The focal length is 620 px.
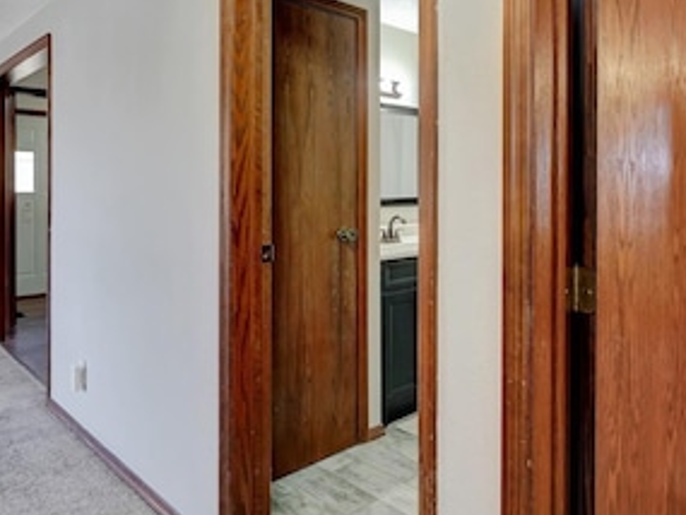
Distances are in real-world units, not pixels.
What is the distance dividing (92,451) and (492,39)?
271cm

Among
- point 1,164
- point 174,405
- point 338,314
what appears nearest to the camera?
point 174,405

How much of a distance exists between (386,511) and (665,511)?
127cm

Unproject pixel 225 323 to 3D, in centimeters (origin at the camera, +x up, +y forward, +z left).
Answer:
(-19, 203, 33)

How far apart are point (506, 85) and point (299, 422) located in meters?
2.03

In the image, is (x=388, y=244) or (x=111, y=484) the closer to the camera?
(x=111, y=484)

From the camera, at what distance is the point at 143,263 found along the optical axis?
2556 millimetres

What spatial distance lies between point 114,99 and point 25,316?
176 inches

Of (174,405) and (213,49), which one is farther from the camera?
(174,405)

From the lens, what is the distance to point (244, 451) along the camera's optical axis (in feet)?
6.84

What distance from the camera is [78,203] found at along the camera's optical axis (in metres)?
3.18

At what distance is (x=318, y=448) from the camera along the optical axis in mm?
2857

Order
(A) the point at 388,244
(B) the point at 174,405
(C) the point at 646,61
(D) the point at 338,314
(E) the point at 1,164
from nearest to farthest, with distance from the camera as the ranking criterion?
(C) the point at 646,61
(B) the point at 174,405
(D) the point at 338,314
(A) the point at 388,244
(E) the point at 1,164

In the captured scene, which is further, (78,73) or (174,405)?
(78,73)

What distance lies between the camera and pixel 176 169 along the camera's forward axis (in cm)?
228

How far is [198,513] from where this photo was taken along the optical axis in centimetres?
227

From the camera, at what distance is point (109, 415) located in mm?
2926

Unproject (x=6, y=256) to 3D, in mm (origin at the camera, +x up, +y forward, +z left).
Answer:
(52, 5383, 2514)

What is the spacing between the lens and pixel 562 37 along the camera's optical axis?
105cm

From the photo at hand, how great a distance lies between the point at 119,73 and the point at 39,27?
4.66 ft

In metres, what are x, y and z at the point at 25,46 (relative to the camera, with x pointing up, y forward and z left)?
(1.29, 4.03, 1.85)

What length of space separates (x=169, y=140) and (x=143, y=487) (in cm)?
133

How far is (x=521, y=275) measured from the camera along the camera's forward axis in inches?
42.6
